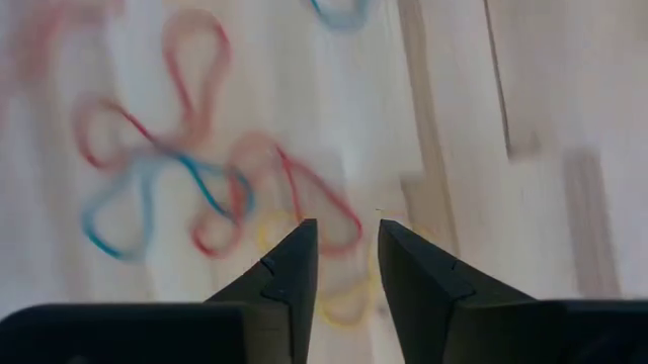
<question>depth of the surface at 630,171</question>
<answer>165 mm</answer>
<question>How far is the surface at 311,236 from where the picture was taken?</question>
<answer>92 mm</answer>
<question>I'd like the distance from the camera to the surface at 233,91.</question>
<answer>196 mm</answer>
